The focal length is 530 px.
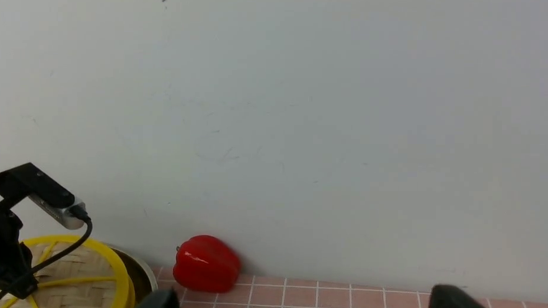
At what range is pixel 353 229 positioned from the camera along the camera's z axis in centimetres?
74.2

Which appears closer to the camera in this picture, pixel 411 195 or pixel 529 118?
pixel 529 118

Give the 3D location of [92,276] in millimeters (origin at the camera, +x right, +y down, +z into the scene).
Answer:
(-229, 155, 676)

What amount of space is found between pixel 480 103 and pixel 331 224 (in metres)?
0.255

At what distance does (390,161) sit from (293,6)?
0.227m

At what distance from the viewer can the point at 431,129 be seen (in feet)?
2.114

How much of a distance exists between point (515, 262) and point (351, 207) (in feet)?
0.776

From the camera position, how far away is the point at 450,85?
61.3 centimetres

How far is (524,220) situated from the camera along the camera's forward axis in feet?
2.246

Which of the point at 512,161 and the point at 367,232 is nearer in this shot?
the point at 512,161

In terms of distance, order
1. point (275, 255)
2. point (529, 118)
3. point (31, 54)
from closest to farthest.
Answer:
point (529, 118), point (31, 54), point (275, 255)

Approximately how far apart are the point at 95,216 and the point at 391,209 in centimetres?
43.9

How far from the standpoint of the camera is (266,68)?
25.38 inches

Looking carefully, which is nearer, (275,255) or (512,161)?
(512,161)

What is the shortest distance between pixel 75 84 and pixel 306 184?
1.068ft

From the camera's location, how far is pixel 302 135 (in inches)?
26.82

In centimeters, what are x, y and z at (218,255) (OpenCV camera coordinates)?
(-8.0, 14.7, 76.9)

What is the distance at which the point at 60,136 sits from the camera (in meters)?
0.747

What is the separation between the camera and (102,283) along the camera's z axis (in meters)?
0.667

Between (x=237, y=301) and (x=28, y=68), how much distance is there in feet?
1.370

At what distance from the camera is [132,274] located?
0.717 metres

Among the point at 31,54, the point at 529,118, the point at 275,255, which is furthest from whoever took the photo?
the point at 275,255

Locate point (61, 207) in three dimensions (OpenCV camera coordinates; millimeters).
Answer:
(-222, 56, 564)
